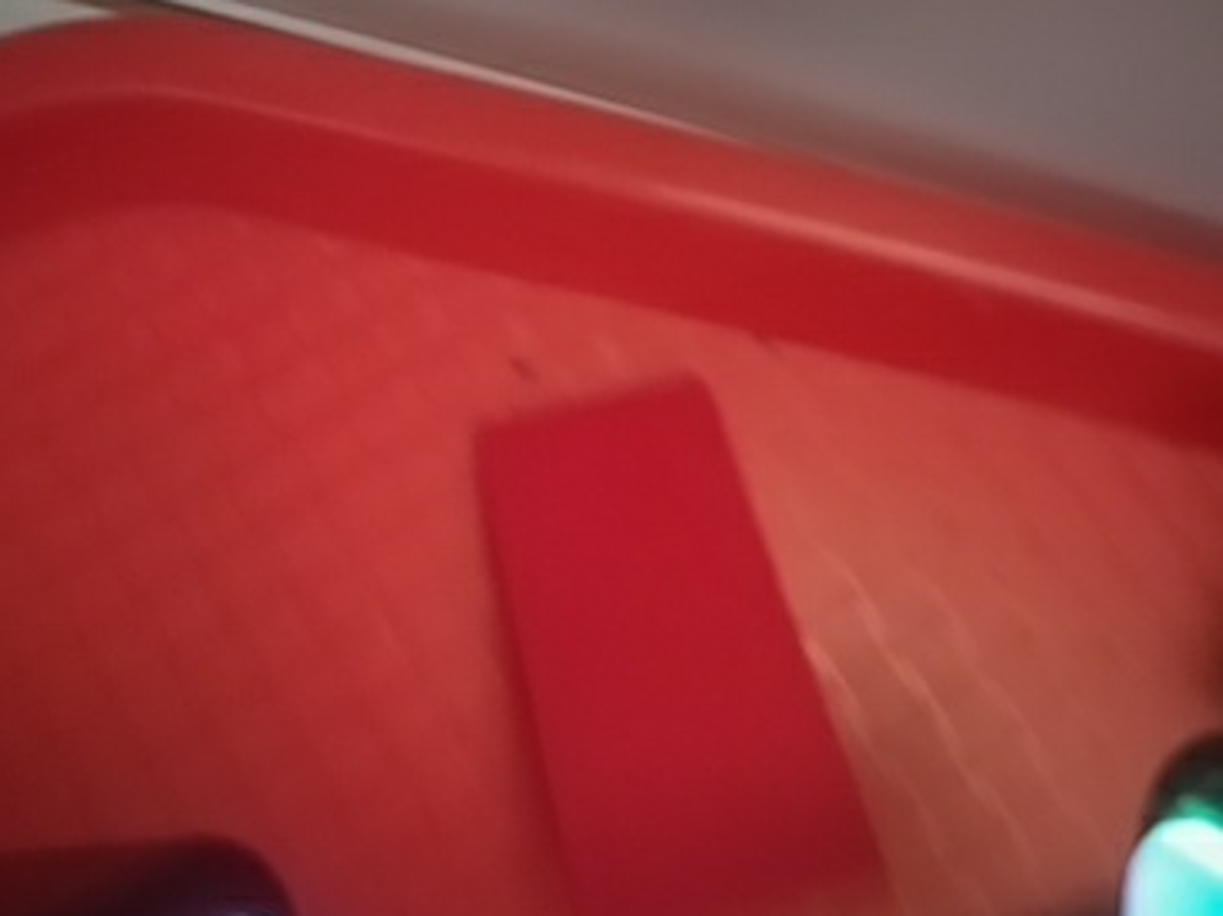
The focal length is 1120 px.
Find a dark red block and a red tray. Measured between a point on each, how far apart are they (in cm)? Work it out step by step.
Dark red block: at (614, 523), depth ≈ 13.5 cm
Red tray: at (122, 331), depth ≈ 14.3 cm
Gap across the image ≈ 7.0 cm
Depth gap = 14.3 - 13.5 = 0.8 cm
Total distance = √(gap across the image² + depth gap²) = √(7.0² + 0.8²) = 7.0 cm
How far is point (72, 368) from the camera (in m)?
0.141
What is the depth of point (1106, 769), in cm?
14.0
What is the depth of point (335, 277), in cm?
14.8
